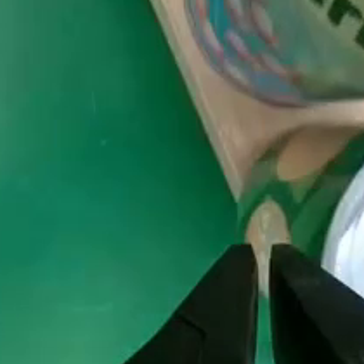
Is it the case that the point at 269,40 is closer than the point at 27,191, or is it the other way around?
the point at 269,40

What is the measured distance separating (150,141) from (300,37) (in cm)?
10.6

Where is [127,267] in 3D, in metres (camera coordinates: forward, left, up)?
(0.207, 0.019, -0.031)

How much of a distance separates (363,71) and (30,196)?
131mm

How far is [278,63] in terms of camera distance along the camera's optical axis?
123 millimetres

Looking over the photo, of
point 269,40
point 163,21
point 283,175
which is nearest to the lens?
point 269,40

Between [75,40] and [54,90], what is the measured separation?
0.019m

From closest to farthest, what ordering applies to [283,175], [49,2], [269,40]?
[269,40] < [283,175] < [49,2]

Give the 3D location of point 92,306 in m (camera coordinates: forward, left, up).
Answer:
(0.206, 0.032, -0.044)

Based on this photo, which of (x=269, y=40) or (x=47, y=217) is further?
(x=47, y=217)

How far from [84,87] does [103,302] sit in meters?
0.076

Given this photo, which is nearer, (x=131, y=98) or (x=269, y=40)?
(x=269, y=40)

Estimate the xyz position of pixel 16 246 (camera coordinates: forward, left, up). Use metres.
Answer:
(0.198, 0.056, -0.022)

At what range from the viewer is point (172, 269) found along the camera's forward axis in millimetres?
211

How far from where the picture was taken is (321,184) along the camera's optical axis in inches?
4.86

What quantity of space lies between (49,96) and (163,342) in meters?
0.143

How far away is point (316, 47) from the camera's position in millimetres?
104

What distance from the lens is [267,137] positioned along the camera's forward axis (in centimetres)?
16.3

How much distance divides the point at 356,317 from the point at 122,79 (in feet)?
0.477

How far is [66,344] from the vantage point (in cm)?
20.5

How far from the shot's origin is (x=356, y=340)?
0.222ft

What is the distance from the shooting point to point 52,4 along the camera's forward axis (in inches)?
7.64

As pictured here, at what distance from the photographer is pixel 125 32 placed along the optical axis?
0.200 meters
